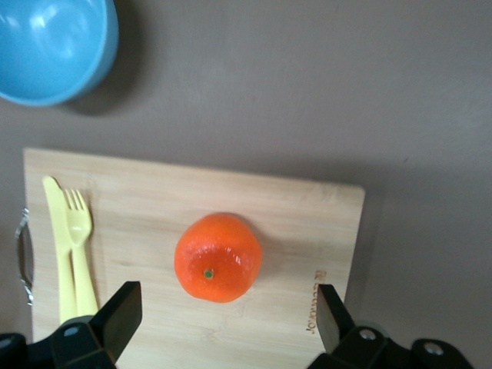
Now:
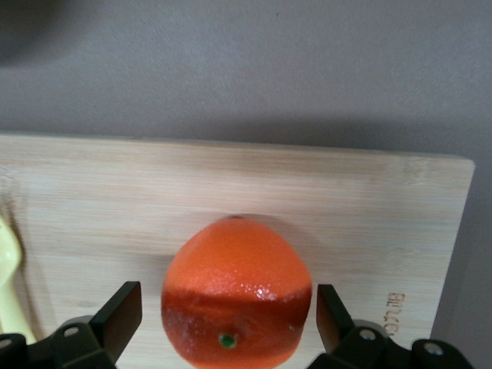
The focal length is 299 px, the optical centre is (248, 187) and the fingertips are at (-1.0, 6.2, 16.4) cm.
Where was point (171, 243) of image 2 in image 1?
[182, 227]
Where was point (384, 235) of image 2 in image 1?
[312, 232]
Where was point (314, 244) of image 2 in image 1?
[269, 234]
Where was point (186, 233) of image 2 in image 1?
[192, 221]
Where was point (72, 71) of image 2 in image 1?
[134, 122]
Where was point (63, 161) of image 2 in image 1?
[124, 173]
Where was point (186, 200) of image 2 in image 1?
[194, 201]
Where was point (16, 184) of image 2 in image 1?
[95, 185]
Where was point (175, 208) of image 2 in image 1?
[187, 206]
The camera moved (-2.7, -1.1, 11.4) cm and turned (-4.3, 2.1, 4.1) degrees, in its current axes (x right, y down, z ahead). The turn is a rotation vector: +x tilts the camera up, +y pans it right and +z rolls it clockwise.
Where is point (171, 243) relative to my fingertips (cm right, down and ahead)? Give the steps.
In image 1: (182, 227)
Lens distortion: small
Without the rotation = (182, 227) rotated by (4.3, -2.1, -4.1) degrees = (173, 210)
Disparity in y = 210 - 243 = -33 px
Pixels from centre = 210 - 187 = 23 px
Depth = (focal length * move down - pixels from centre * move ahead) / disparity = (299 * (-1.1) - 23 * 11.4) / (-33) = (-328.9 - 262.2) / (-33) = -591.1 / (-33) = 17.9 cm
Right of the camera = (x - centre x) * depth / focal length = (171 - 248) * 17.9 / 299 = -4.6 cm
Down from the camera = (y - centre y) * depth / focal length = (243 - 187) * 17.9 / 299 = 3.4 cm
From the fingertips = (right, down, depth) - fingertips = (-4.6, 3.4, 17.9) - (-1.0, 6.2, 16.4) = (-3.6, -2.8, 1.5) cm
Between the fingers? no
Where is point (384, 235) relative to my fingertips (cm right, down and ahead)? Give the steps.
In image 1: (312, 232)
Lens distortion: small
Without the rotation = (312, 232) rotated by (4.3, -2.1, -4.1) degrees = (302, 205)
Disparity in x = 302 - 384 = -82 px
Pixels from centre = 302 - 248 = 54 px
Depth = (focal length * move right - pixels from centre * move ahead) / disparity = (299 * (-2.7) - 54 * 11.4) / (-82) = (-807.3 - 615.6) / (-82) = -1422.9 / (-82) = 17.4 cm
Right of the camera = (x - centre x) * depth / focal length = (384 - 248) * 17.4 / 299 = 7.9 cm
Down from the camera = (y - centre y) * depth / focal length = (235 - 187) * 17.4 / 299 = 2.8 cm
From the fingertips = (right, down, depth) - fingertips = (7.9, 2.8, 17.4) - (-1.0, 6.2, 16.4) = (8.9, -3.4, 1.0) cm
Between the fingers? no
